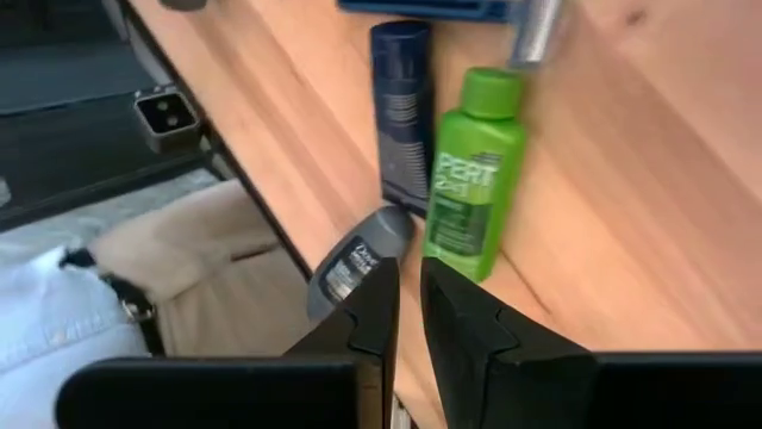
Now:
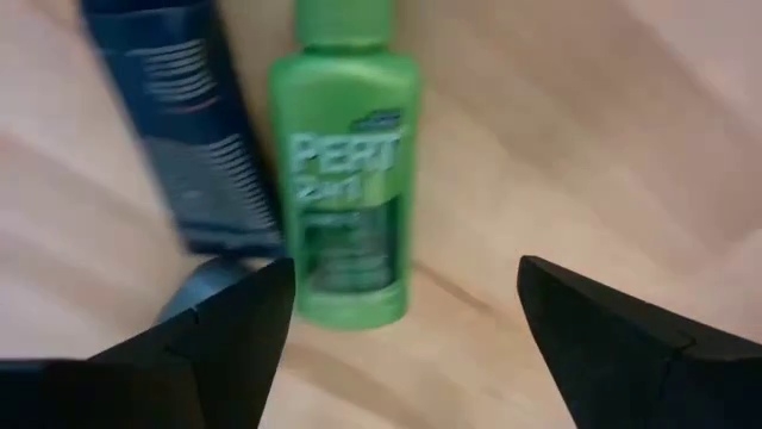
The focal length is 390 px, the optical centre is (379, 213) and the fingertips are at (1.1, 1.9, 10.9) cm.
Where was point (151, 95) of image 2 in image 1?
[386, 115]
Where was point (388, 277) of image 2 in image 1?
[475, 250]
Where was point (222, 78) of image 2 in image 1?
[424, 110]
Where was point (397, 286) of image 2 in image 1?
[480, 259]
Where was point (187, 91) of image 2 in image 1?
[404, 115]
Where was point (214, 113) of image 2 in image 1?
[413, 129]
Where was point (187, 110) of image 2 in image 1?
[400, 125]
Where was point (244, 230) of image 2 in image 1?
[411, 195]
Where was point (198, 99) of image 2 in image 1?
[408, 119]
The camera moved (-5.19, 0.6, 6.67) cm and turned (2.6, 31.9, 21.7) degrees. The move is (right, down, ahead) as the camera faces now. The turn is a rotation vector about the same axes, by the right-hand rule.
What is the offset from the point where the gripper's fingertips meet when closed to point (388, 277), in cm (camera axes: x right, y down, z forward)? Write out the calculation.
Match in image 1: (475, 250)
Lens distortion: small
Without the rotation = (475, 250) rotated by (-2.6, -31.9, -21.7) degrees = (268, 272)
Disparity in x = 268 - 388 = -120 px
Pixels from centre = 268 - 379 = -111 px
Depth = (focal length * move right - pixels from centre * move ahead) / disparity = (390 * (-5.19) - (-111) * 6.67) / (-120) = (-2024.1 - (-740.37)) / (-120) = -1283.73 / (-120) = 10.7 cm
Right of the camera = (x - centre x) * depth / focal length = (388 - 379) * 10.7 / 390 = 0.2 cm
Down from the camera = (y - centre y) * depth / focal length = (277 - 213) * 10.7 / 390 = 1.8 cm
Offset = (right, down, depth) - fingertips = (0.2, 1.8, 10.7) - (1.1, 1.9, 10.9) = (-0.9, -0.1, -0.2) cm
If I closed now, would that point be between the fingertips? yes
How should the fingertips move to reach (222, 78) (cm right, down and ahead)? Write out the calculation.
Match in image 1: (424, 110)
Lens distortion: small
Without the rotation = (424, 110) rotated by (-2.6, -31.9, -21.7) degrees = (155, 151)
Disparity in y = 151 - 78 = 73 px
Pixels from centre = 151 - 213 = -62 px
Depth = (focal length * move down - pixels from centre * move ahead) / disparity = (390 * 0.6 - (-62) * 6.67) / 73 = (234 - (-413.54)) / 73 = 647.54 / 73 = 8.9 cm
Right of the camera = (x - centre x) * depth / focal length = (222 - 379) * 8.9 / 390 = -3.6 cm
Down from the camera = (y - centre y) * depth / focal length = (78 - 213) * 8.9 / 390 = -3.1 cm
Offset = (right, down, depth) - fingertips = (-3.6, -3.1, 8.9) - (1.1, 1.9, 10.9) = (-4.7, -5.0, -2.0) cm
If I closed now, would that point be between the fingertips? no
